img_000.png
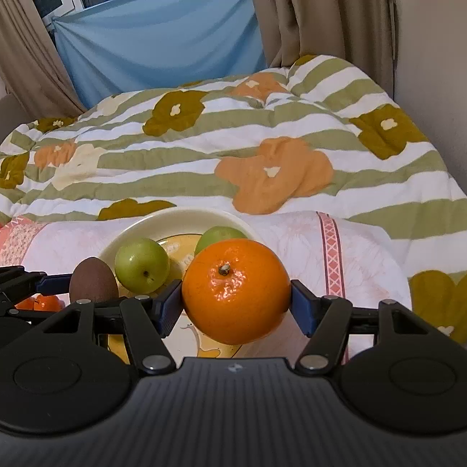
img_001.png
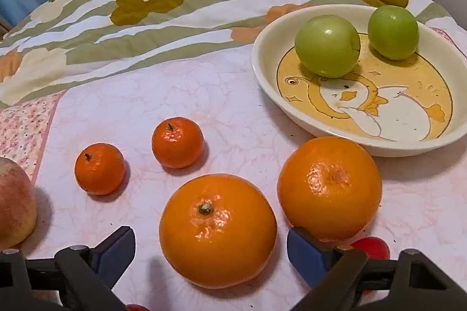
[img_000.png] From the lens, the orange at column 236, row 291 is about 112 mm away.
